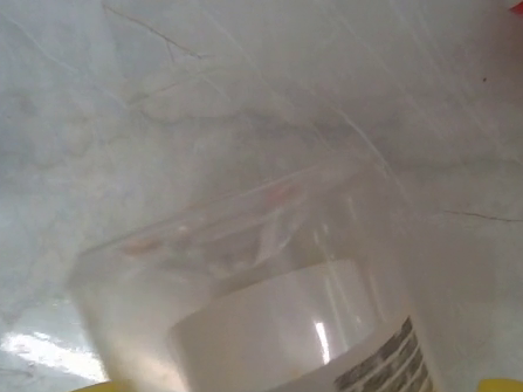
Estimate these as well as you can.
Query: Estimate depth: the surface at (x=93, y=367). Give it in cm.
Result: Around 12.8 cm.
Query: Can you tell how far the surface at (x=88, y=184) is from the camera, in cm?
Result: 12.2 cm, roughly.
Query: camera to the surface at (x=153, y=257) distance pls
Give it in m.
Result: The surface at (x=153, y=257) sits about 0.121 m away.
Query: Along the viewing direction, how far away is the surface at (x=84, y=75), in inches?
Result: It's 4.7 in away.
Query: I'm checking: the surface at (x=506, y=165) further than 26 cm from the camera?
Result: no
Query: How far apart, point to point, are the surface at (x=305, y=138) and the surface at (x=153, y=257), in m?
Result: It's about 0.050 m.
